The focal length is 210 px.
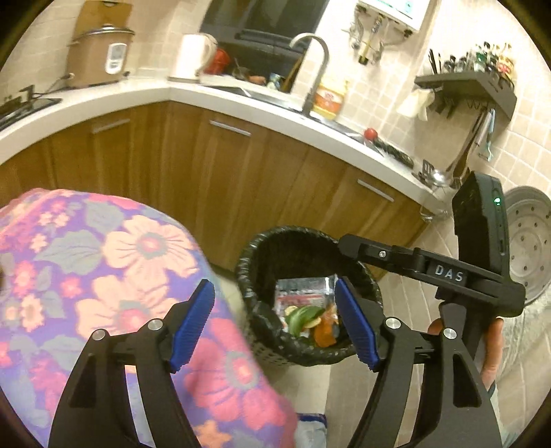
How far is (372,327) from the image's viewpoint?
7.4cm

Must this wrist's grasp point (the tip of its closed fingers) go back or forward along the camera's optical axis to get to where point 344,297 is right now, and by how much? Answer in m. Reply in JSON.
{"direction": "back", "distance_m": 0.029}

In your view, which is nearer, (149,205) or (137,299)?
(137,299)

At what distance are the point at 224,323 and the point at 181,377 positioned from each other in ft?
0.224

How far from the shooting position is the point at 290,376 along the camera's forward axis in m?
0.762

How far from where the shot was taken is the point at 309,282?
447mm

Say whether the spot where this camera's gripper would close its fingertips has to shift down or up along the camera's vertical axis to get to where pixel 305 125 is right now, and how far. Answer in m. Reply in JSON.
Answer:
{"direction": "up", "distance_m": 0.324}

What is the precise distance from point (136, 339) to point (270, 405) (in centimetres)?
14.4

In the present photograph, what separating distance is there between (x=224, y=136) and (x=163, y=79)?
0.501m

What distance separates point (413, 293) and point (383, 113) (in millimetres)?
904

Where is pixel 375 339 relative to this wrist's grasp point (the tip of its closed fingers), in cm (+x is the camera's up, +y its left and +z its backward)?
(-0.9, -3.9, 6.3)

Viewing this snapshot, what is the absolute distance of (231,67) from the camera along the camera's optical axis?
0.972 m

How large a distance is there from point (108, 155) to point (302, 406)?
1.163 meters

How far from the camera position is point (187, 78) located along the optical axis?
0.675 m

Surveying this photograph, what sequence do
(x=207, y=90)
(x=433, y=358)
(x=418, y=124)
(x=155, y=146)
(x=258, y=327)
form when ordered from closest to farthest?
(x=433, y=358) < (x=258, y=327) < (x=207, y=90) < (x=155, y=146) < (x=418, y=124)

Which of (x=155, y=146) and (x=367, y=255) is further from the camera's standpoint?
(x=155, y=146)

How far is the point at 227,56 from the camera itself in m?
0.922

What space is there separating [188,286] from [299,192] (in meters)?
0.546

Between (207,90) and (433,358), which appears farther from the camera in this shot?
(207,90)

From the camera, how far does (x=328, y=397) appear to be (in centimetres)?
70.7

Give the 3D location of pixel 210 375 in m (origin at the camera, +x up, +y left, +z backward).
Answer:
(-0.124, 0.055, -0.140)

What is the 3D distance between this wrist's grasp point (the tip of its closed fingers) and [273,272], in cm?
33.2

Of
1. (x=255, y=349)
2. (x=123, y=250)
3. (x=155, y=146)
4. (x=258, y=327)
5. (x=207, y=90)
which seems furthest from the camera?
(x=155, y=146)

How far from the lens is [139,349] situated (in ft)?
0.184

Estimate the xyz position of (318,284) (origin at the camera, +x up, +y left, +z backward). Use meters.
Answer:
(-0.120, -0.091, -0.437)

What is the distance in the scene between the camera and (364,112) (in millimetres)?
941

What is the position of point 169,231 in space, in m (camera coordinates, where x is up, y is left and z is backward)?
(-0.004, 0.133, -0.243)
